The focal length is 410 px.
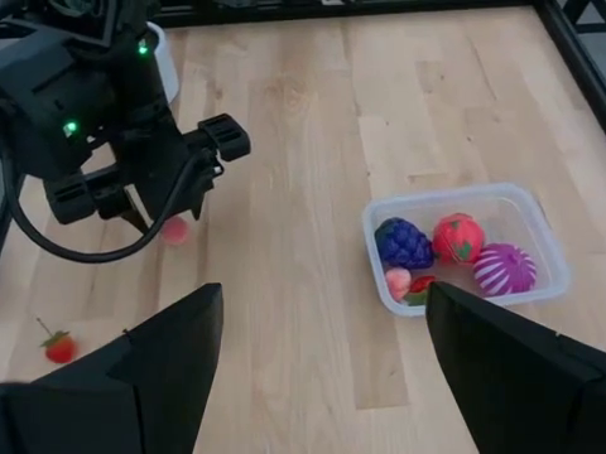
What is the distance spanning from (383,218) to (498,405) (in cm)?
35.1

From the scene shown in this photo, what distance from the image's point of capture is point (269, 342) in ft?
1.29

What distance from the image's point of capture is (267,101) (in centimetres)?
54.8

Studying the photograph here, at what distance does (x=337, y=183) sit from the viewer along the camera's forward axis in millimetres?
485

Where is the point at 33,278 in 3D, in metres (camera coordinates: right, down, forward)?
(-0.289, 0.055, 0.421)

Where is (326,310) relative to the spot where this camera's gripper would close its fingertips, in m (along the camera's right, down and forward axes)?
(0.017, 0.065, 0.300)

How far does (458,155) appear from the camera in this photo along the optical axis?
19.88 inches

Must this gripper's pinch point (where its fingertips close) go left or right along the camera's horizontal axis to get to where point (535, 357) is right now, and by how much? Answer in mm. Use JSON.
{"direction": "right", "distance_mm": 32}

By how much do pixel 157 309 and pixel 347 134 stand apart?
308 mm

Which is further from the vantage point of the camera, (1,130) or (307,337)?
(307,337)

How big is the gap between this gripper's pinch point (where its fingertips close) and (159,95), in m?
0.26

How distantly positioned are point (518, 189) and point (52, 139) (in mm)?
408

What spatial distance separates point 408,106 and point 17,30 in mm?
437

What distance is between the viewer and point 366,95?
1.821 feet

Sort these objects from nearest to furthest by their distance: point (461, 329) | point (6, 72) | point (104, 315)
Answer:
point (461, 329)
point (6, 72)
point (104, 315)

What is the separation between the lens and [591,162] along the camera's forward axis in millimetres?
501

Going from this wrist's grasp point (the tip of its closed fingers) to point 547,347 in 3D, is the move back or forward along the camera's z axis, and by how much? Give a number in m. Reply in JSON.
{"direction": "back", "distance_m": 0.040}

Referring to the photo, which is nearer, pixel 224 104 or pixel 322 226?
pixel 322 226

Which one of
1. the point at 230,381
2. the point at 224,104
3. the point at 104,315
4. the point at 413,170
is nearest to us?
the point at 230,381

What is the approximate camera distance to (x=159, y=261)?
0.43 m

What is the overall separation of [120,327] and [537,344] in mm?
404

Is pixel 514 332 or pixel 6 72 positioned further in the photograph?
pixel 6 72

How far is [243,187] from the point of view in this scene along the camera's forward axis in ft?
1.58

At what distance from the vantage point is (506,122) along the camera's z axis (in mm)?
531

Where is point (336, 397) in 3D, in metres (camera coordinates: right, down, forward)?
(0.030, 0.155, 0.370)

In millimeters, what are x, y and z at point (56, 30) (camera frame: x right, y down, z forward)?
(-156, -124, 249)

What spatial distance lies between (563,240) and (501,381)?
445 millimetres
